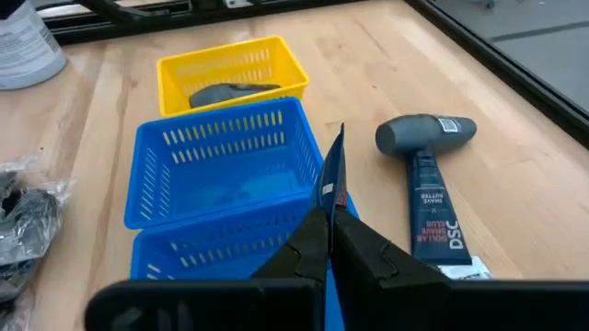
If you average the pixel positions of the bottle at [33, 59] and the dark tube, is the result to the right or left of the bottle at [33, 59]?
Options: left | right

right

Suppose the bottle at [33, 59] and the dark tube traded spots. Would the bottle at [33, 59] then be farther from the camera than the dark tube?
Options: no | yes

no

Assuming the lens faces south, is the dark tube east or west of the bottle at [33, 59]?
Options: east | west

west

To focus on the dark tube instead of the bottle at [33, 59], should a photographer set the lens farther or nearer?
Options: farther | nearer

nearer

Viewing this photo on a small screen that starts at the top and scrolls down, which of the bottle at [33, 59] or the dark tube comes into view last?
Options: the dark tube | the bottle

the dark tube

